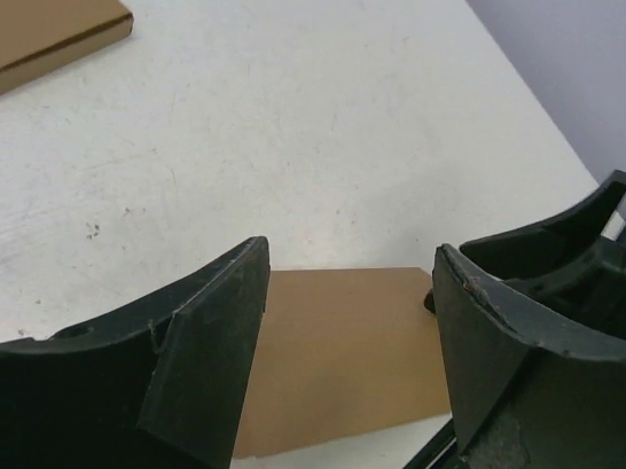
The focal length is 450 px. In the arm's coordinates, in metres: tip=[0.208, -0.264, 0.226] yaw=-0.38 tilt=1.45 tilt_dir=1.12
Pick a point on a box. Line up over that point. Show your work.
Box: pixel (60, 16)
Going straight down, the gripper lands at: (205, 364)
Gap right in the image ≈ -0.165 m
Gap up in the image ≈ 0.237 m
Image right, in the arm's axes = (cos(yaw), sin(yaw)) = (cos(-0.38), sin(-0.38)) = (0.929, -0.371)
Image up, in the arm's axes = (-sin(yaw), cos(yaw)) = (0.371, 0.929)
Move = gap right × image right + gap up × image up = -0.165 × (0.929, -0.371) + 0.237 × (0.371, 0.929) = (-0.065, 0.281) m
New position = tip + move = (0.208, -0.264) + (-0.065, 0.281) = (0.143, 0.017) m
Length of the move = √((-0.065)² + 0.281²) = 0.288 m
Already lined up (within 0.02 m)? 0.288 ≥ 0.02, so no
